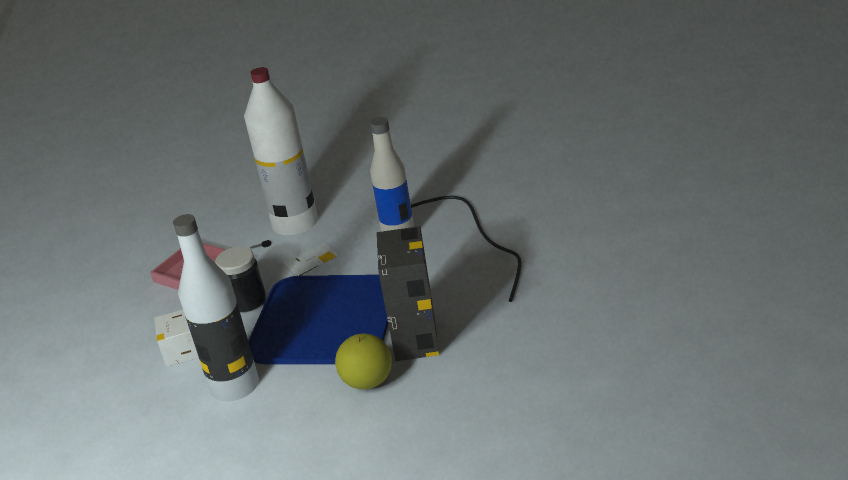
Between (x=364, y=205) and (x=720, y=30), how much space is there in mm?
1003

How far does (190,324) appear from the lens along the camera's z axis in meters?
1.484

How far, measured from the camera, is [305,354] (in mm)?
1616

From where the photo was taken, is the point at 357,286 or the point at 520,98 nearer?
the point at 357,286

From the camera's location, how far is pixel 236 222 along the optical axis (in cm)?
197.4

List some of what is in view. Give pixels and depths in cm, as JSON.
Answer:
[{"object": "tray", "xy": [316, 318], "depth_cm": 168.9}, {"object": "jar", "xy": [243, 277], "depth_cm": 168.9}]

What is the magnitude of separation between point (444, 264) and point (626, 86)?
71.3cm

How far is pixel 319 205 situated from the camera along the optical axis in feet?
6.517

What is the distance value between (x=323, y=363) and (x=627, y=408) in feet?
1.530

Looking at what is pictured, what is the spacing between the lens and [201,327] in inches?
58.05

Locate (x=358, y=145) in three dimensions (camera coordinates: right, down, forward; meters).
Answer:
(-0.137, -0.197, 2.166)

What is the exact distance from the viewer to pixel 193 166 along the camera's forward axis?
2183 millimetres

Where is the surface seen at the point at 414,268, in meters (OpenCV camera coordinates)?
(-0.014, 0.041, 1.485)

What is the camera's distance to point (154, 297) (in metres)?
1.803

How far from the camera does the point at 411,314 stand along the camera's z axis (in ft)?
5.022

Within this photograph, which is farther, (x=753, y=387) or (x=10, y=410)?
(x=10, y=410)

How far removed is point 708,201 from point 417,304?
618mm

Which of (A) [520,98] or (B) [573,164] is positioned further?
(A) [520,98]
